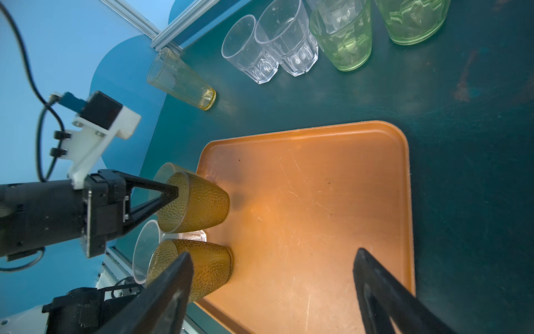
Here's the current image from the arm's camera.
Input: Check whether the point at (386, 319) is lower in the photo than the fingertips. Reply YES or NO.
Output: YES.
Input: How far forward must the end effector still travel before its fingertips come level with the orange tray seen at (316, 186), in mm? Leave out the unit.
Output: 147
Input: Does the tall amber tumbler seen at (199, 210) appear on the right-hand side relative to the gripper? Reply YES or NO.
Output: NO.
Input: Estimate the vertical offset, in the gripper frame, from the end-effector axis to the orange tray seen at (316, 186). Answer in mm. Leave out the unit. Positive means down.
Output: 64
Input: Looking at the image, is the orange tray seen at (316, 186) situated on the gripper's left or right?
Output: right
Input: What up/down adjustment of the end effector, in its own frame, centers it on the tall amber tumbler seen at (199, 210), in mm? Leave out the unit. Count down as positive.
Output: 87
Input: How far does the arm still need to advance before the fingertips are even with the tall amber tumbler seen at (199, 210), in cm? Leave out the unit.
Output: 12.9
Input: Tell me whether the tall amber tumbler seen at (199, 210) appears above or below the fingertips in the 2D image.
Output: Above.
